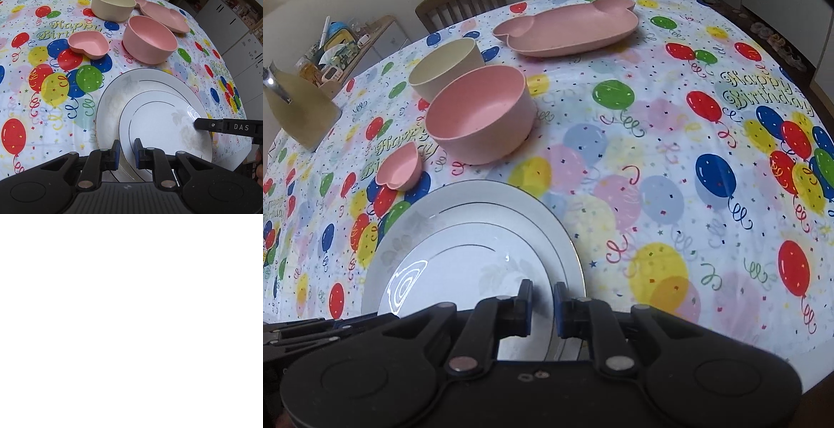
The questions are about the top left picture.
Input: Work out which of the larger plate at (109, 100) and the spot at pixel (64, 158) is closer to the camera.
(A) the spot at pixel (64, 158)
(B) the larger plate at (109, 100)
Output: (A) the spot at pixel (64, 158)
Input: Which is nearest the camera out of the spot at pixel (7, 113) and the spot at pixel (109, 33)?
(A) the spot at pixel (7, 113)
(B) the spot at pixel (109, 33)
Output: (A) the spot at pixel (7, 113)
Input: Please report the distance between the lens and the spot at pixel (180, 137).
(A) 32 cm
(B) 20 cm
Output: (B) 20 cm
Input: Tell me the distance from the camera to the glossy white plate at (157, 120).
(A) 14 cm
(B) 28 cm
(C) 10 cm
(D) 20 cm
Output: (D) 20 cm
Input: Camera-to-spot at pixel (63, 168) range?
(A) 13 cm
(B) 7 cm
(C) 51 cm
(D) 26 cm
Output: (B) 7 cm
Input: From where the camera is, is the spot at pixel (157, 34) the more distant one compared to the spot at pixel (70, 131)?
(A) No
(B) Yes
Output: (B) Yes
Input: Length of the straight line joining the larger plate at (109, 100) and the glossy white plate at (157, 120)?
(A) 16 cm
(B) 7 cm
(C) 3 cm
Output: (B) 7 cm
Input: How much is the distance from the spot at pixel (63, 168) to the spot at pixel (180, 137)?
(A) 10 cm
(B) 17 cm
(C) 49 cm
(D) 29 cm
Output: (B) 17 cm
